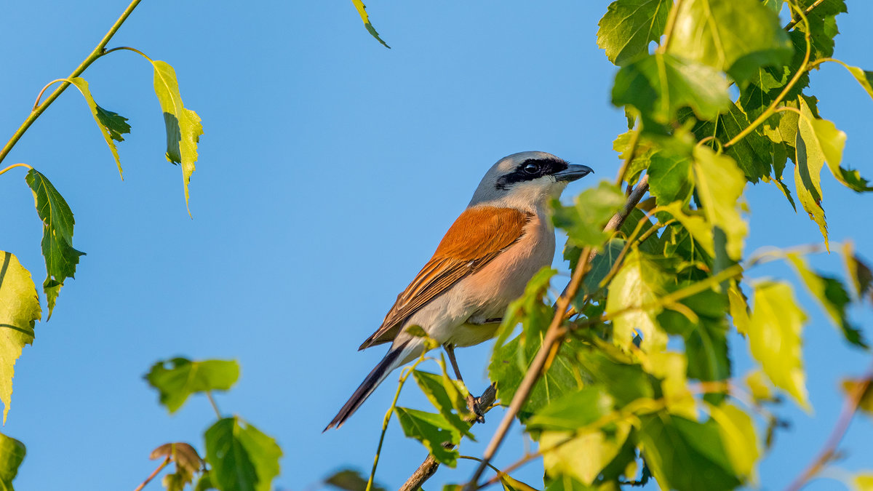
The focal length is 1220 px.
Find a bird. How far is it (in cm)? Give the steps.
Position in the image: (473, 266)
Opposite edges: (327, 429), (559, 159)
Span in the image = √((559 - 327)² + (429 - 159)²) = 356 px
Real span ≈ 16.3 cm
Depth = focal length × real span / span in the image = 1220 × 16.3 / 356 = 55.9 cm
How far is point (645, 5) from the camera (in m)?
0.37
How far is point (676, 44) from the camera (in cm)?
29.2
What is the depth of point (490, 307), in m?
0.55
